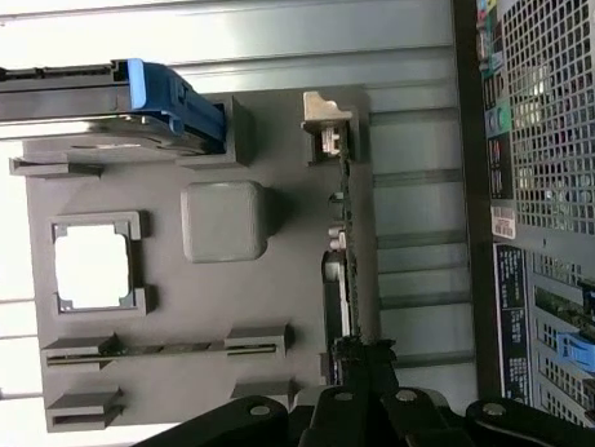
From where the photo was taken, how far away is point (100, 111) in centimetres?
17.4

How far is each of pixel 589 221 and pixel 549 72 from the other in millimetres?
69

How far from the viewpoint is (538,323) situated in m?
0.294

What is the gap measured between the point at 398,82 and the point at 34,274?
0.260 metres

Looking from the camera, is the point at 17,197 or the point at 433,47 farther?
the point at 17,197

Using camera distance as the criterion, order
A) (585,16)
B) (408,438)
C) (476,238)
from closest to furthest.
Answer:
(408,438) < (585,16) < (476,238)

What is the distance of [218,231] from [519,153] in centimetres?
16.2

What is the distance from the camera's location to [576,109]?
190 mm

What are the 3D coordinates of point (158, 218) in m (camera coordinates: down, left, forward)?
(-0.003, 0.087, 0.326)

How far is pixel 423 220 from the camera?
12.65 inches

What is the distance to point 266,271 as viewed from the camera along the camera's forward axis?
0.325 m

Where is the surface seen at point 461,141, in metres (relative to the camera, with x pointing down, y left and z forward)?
(-0.050, -0.100, 0.302)

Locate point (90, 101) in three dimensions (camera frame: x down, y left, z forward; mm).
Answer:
(-41, 69, 174)

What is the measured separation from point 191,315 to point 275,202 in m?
0.089

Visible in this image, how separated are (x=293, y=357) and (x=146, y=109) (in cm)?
20.6

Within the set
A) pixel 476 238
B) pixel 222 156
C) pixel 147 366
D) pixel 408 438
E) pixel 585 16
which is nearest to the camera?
pixel 408 438

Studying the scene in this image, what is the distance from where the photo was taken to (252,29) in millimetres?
321

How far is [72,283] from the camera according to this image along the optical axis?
12.39 inches

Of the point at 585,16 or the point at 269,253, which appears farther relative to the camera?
the point at 269,253

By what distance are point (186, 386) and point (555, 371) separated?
221mm

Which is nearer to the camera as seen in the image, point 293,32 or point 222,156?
point 222,156

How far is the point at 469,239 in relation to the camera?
0.306 meters

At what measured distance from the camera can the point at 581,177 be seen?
0.191 m
